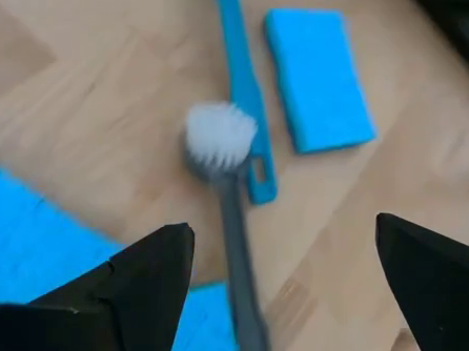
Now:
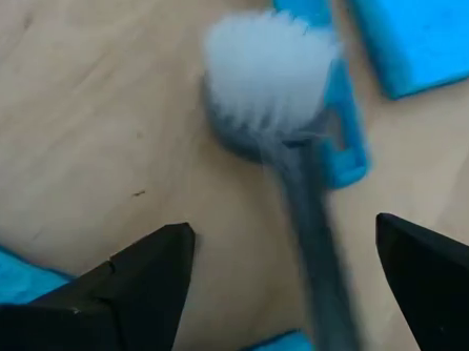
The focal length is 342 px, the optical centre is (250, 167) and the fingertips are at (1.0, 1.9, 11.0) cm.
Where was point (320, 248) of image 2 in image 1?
[237, 243]
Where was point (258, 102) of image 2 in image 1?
[210, 151]
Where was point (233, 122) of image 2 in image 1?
[196, 160]
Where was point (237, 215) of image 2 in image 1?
[193, 213]
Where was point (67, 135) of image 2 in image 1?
[103, 155]
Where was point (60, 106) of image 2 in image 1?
[101, 139]
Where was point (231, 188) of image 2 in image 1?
[192, 197]
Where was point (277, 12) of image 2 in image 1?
[229, 103]
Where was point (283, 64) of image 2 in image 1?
[226, 134]
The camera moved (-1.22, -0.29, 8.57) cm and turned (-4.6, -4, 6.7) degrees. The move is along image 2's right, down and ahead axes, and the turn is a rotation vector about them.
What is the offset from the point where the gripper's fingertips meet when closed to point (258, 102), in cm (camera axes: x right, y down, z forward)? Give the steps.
In image 1: (210, 151)
Lens distortion: small
With the camera's turn undone = (210, 151) rotated by (4.6, 4, -6.7) degrees = (231, 127)
Shift in x = 231 − 258 = -27 px
Pixels from centre = 231 − 250 = -19 px
Depth = (focal length × move right − pixels from centre × move ahead) / shift = (342 × (-1.22) − (-19) × 8.57) / (-27) = (-417.24 − (-162.83)) / (-27) = -254.41 / (-27) = 9.4 cm
Right of the camera = (x − centre x) × depth / focal length = (258 − 250) × 9.4 / 342 = 0.2 cm
Down from the camera = (y − centre y) × depth / focal length = (102 − 167) × 9.4 / 342 = -1.8 cm
Offset = (right, down, depth) − fingertips = (0.2, -1.8, 9.4) − (1.0, 1.9, 11.0) = (-0.8, -3.7, -1.6) cm
Between the fingers? no
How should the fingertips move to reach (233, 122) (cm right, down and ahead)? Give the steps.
In image 1: (196, 160)
Lens distortion: small, but there's too little parallax to triangulate reliably
Depth by eye ≈ 9.7 cm
Right of the camera = (x − centre x) × depth / focal length = (233 − 250) × 9.7 / 342 = -0.5 cm
Down from the camera = (y − centre y) × depth / focal length = (122 − 167) × 9.7 / 342 = -1.3 cm
Offset = (right, down, depth) − fingertips = (-0.5, -1.3, 9.7) − (1.0, 1.9, 11.0) = (-1.5, -3.2, -1.3) cm
Between the fingers? no
